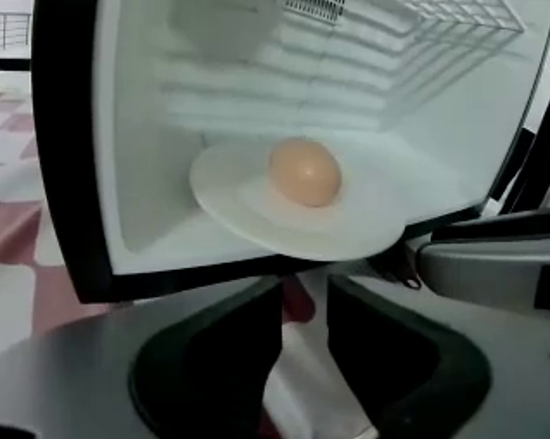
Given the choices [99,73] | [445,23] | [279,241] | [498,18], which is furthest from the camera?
[445,23]

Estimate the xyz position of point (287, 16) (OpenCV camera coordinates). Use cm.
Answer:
(1.0, -23.2, 24.1)

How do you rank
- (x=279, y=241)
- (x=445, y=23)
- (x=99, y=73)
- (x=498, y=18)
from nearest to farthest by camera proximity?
(x=99, y=73) → (x=279, y=241) → (x=498, y=18) → (x=445, y=23)

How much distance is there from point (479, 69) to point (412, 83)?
10.6cm

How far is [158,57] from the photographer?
0.222 metres

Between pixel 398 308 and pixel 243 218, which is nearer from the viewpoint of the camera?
pixel 398 308

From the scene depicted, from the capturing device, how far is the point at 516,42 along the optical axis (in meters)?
0.176

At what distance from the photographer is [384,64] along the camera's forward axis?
325 millimetres

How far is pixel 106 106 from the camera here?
7.5cm

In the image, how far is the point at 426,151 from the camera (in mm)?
323

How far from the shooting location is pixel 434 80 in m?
0.284

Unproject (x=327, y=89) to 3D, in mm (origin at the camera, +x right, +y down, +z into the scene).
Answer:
(71, -177, 320)

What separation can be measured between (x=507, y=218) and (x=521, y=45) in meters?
0.244

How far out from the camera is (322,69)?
29.9 centimetres

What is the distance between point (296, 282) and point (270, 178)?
84 millimetres

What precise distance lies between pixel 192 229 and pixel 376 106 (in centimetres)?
35.3

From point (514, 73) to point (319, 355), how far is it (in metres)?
0.343

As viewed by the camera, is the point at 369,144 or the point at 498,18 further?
the point at 369,144

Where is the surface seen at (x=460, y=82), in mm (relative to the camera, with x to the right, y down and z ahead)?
(240, -167, 252)

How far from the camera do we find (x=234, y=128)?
11.96 inches

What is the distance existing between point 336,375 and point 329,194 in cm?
10.5

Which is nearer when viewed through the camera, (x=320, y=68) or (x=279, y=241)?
(x=279, y=241)

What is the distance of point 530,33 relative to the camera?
0.159 metres
